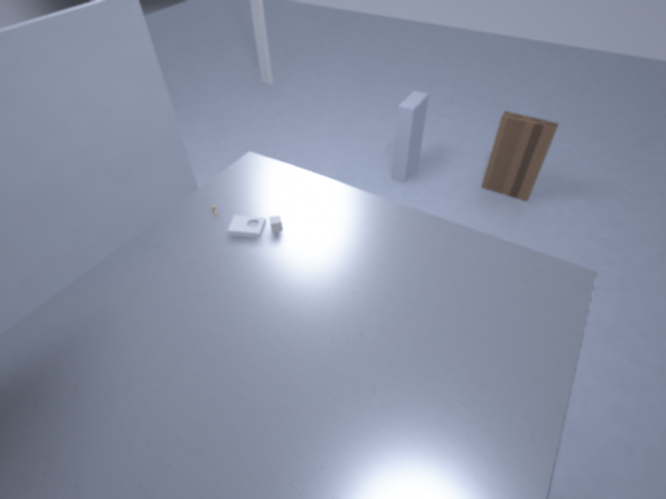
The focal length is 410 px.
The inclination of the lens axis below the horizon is 45 degrees.
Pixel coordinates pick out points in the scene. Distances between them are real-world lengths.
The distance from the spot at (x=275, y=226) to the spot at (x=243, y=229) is 7.1 cm.
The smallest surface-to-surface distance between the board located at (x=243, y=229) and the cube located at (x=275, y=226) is 1.1 cm.
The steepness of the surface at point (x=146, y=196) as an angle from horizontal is 90 degrees.
